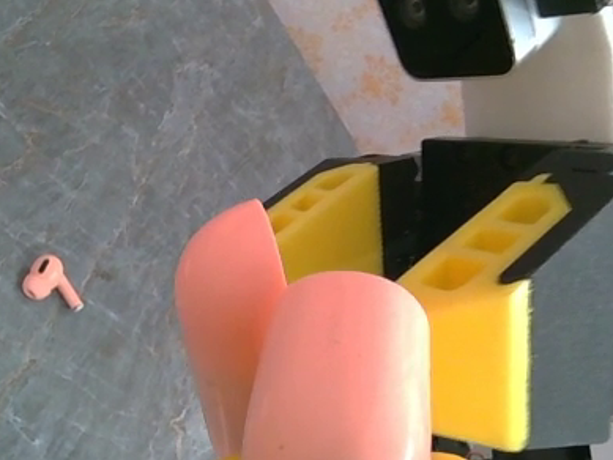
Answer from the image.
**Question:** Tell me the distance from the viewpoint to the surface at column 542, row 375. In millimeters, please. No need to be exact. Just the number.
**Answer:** 113

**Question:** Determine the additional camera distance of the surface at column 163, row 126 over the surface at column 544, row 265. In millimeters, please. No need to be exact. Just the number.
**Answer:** 321

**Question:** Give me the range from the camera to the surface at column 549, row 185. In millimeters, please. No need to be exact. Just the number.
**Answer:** 134

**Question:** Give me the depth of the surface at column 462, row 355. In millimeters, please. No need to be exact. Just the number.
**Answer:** 109

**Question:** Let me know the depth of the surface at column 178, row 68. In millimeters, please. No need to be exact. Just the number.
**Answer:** 468

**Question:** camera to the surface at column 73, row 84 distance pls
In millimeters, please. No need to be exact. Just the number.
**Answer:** 383

